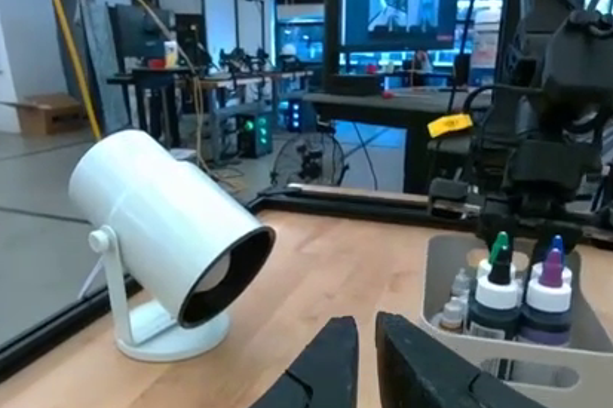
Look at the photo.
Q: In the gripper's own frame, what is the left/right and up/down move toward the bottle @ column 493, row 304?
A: Move 11.2 cm right and 10.0 cm down.
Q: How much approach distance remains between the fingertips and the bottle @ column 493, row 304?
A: It's 20.5 cm.
